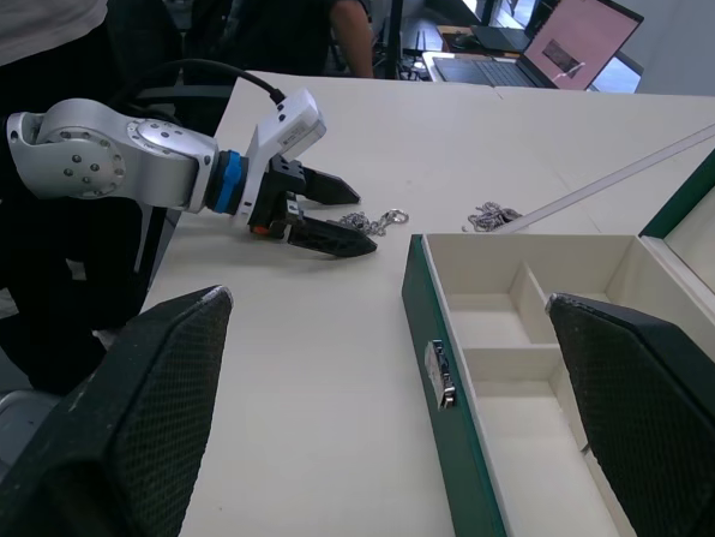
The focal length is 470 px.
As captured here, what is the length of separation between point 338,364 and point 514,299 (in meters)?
0.137

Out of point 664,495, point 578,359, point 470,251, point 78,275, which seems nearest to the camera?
point 664,495

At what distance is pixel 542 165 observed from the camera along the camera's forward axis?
50.8 cm

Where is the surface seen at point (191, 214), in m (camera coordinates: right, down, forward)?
(-0.142, -0.046, 0.400)

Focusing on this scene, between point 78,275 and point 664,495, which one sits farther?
point 78,275

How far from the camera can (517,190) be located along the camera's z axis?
0.467 meters

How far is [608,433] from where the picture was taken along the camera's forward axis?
8.1 centimetres

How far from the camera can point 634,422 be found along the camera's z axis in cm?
7.4

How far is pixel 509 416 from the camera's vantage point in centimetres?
27.2

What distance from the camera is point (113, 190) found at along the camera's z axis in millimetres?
325

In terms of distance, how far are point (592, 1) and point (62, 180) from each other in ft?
3.432

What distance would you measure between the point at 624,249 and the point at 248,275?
0.895 feet

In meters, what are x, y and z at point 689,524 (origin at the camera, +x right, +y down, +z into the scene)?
(0.045, 0.034, 0.063)

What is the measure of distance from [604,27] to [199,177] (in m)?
0.916

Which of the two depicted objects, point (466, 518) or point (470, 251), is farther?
point (470, 251)

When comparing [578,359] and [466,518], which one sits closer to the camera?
[578,359]

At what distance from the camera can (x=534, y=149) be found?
53.5cm

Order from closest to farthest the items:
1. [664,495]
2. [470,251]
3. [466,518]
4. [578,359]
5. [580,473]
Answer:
[664,495] < [578,359] < [466,518] < [580,473] < [470,251]

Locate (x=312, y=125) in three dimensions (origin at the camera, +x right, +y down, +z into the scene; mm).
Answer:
(-32, -101, 333)

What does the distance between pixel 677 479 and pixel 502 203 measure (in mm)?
404

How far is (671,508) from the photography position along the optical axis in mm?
66

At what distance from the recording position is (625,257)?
1.102 ft

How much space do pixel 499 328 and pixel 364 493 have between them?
5.74 inches
